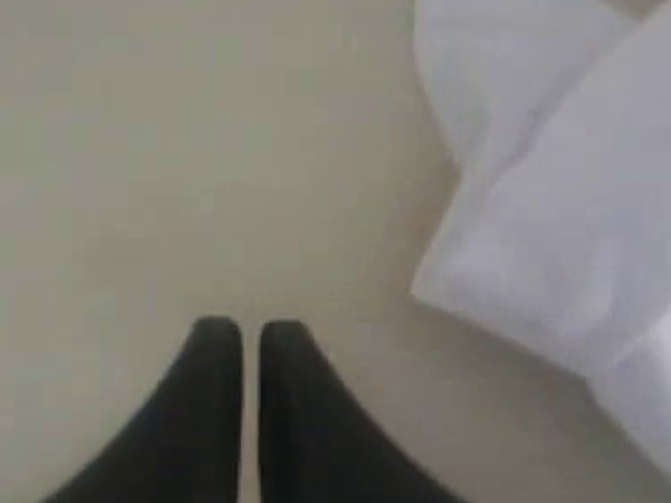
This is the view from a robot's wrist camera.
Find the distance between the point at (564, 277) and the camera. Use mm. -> 186 millimetres
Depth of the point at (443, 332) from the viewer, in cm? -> 18.2 centimetres
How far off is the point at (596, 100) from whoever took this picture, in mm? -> 196 millimetres
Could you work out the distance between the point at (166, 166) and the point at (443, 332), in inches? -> 2.6 inches
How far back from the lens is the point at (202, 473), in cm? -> 7.7 centimetres
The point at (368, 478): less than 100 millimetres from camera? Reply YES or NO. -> YES
